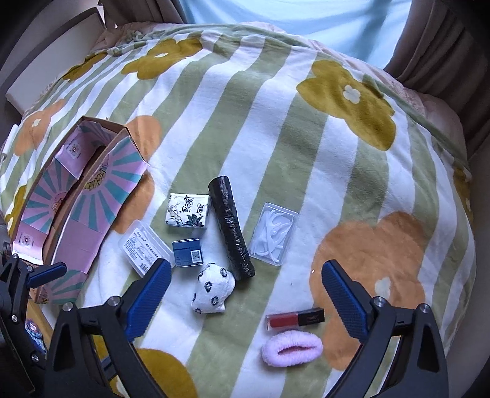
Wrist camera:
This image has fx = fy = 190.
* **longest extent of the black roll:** 144 millimetres
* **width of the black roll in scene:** 26 millimetres
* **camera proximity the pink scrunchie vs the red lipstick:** the pink scrunchie
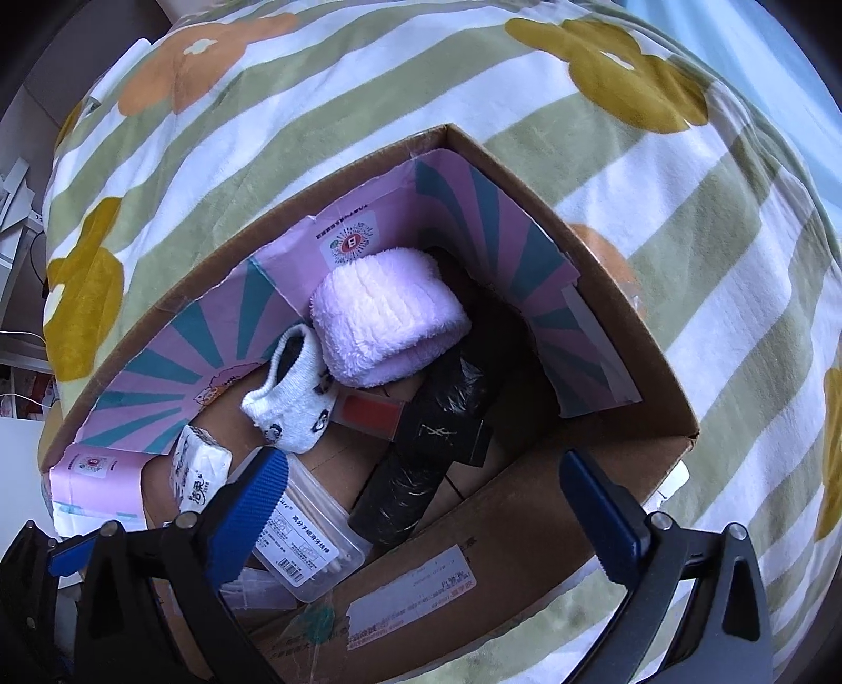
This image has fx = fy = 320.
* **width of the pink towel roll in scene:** 64 millimetres
